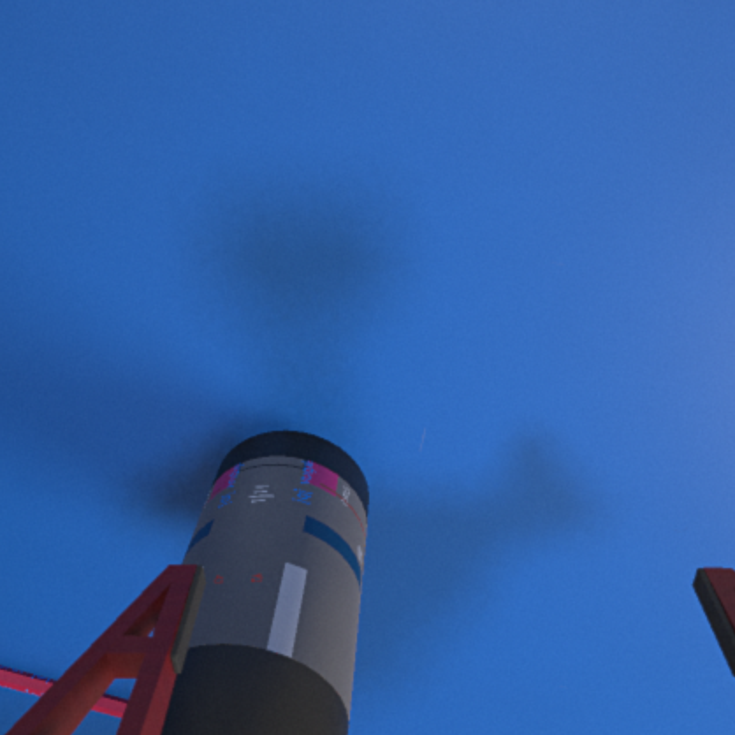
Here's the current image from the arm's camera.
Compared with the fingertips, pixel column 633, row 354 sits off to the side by 6.3 centimeters right.
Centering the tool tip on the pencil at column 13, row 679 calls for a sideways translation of 16.4 centimeters left.
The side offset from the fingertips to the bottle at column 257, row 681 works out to 3.8 centimeters left.
